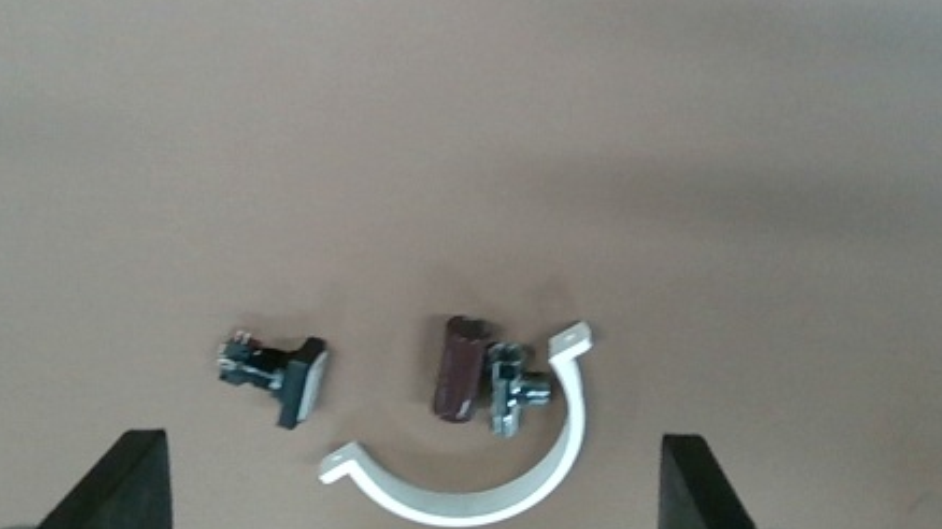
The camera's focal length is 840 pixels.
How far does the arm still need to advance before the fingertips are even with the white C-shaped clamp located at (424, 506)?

37.4cm

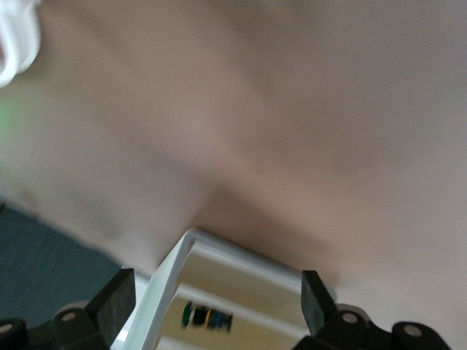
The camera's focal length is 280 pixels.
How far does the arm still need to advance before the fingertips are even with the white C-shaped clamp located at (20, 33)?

4.9cm

